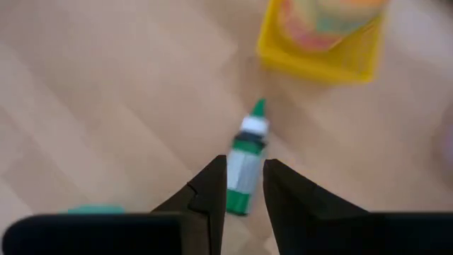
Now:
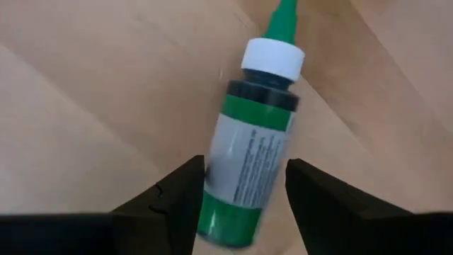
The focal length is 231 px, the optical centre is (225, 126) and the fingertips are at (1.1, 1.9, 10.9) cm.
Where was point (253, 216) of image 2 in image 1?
[246, 197]
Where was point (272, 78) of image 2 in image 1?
[254, 135]
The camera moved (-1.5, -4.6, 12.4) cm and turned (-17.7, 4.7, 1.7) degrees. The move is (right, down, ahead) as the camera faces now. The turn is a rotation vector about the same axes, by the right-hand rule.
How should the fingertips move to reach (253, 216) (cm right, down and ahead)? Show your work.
Match in image 1: (246, 197)
Lens distortion: small
Without the rotation = (246, 197) rotated by (17.7, -4.7, -1.7) degrees = (227, 123)
Disparity in y = 123 − 216 = -93 px
Pixels from centre = 123 − 126 = -3 px
Depth = (focal length × move down − pixels from centre × move ahead) / disparity = (231 × (-4.6) − (-3) × 12.4) / (-93) = (-1062.6 − (-37.2)) / (-93) = -1025.4 / (-93) = 11.0 cm
Right of the camera = (x − centre x) × depth / focal length = (253 − 225) × 11.0 / 231 = 1.3 cm
Down from the camera = (y − centre y) × depth / focal length = (216 − 126) × 11.0 / 231 = 4.3 cm
From the fingertips = (right, down, depth) − fingertips = (1.3, 4.3, 11.0) − (1.1, 1.9, 10.9) = (0.2, 2.4, 0.1) cm
Between the fingers? no
